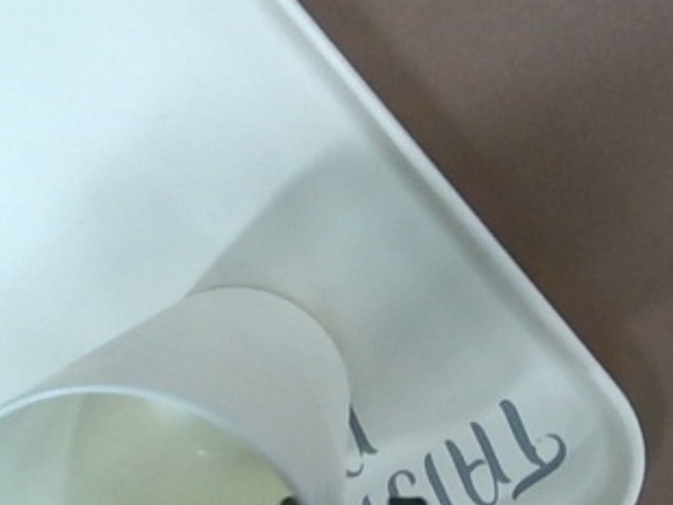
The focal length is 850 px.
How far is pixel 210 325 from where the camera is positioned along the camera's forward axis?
18.3 centimetres

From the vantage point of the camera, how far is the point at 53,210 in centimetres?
22.9

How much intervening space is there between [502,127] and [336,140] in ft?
0.132

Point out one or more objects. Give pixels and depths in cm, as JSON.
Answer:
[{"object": "cup", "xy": [123, 473], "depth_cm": 20.7}, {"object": "tray", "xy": [33, 103], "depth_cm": 22.1}]

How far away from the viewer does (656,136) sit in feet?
0.639

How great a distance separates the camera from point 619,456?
0.697 ft

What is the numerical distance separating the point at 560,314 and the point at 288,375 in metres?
0.077

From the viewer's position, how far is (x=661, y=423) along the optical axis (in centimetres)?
21.6

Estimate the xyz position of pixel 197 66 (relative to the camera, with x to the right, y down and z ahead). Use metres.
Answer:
(-0.034, -0.046, 0.208)

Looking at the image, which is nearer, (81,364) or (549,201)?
(81,364)

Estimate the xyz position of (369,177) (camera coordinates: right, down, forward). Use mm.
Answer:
(8, -18, 207)

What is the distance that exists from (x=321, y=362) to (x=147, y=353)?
0.053 metres

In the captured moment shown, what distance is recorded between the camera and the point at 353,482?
234 millimetres

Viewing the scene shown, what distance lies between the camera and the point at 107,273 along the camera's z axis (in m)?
0.232

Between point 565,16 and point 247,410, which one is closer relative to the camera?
point 247,410

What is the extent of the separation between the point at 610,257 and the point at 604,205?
0.045 feet

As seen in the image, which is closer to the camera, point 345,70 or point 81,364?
point 81,364

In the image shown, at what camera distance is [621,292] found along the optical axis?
20.8 cm
